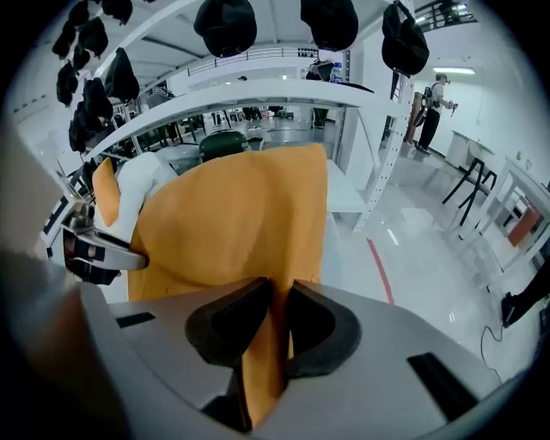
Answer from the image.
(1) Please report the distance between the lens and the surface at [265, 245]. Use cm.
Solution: about 10.7 cm
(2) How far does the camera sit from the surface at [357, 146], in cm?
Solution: about 73.5 cm
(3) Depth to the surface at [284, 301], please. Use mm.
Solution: about 94 mm
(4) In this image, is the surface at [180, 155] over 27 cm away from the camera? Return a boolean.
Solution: true
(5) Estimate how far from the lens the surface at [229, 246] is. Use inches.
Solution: about 4.3 in
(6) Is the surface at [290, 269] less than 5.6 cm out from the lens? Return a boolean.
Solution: false
